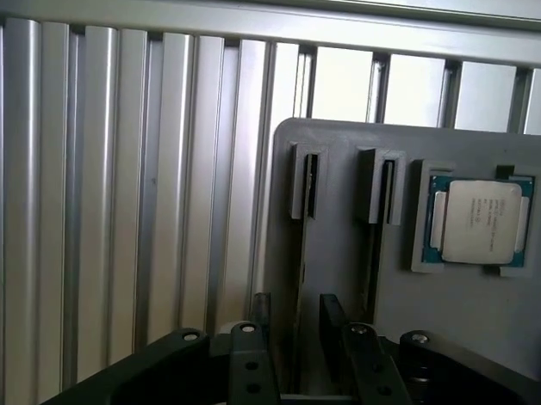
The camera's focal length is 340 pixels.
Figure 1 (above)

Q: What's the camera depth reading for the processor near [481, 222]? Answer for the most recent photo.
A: Around 0.168m
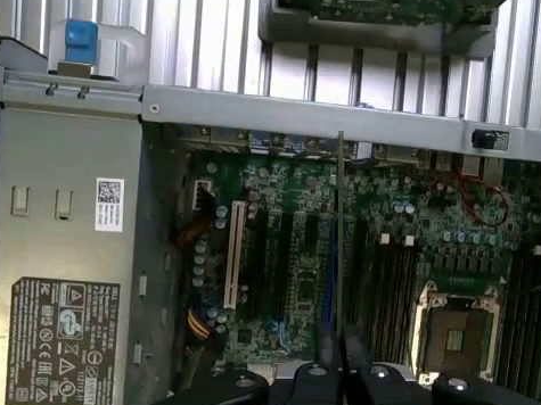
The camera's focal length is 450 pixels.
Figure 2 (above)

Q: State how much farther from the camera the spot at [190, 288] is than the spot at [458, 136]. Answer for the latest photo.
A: Around 0.150m
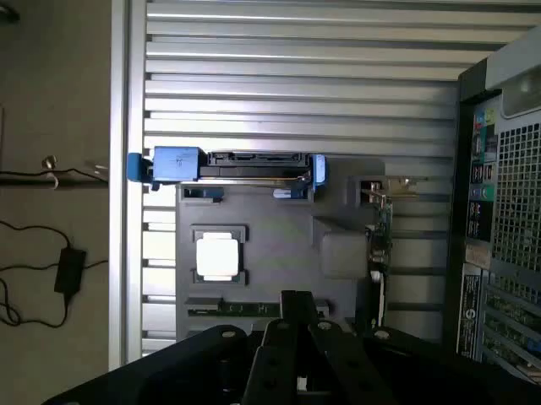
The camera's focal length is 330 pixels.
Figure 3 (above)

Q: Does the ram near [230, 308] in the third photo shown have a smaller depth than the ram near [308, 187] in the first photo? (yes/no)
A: No
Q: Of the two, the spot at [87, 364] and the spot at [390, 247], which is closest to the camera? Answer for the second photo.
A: The spot at [87, 364]
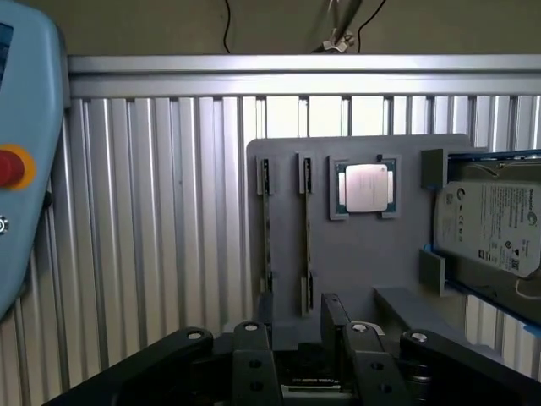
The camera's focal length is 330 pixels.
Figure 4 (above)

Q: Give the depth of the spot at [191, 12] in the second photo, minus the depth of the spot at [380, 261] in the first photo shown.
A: 0.209m
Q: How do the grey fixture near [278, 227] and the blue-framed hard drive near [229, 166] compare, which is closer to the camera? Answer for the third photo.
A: The blue-framed hard drive
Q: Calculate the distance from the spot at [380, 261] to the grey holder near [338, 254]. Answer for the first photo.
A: Around 0.023m
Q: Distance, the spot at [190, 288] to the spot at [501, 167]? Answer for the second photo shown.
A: Around 0.267m
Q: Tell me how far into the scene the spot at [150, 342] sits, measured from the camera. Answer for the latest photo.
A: Around 0.324m
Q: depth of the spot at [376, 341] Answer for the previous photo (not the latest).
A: Around 0.100m
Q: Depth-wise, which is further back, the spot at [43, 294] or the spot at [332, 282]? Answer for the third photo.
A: The spot at [43, 294]
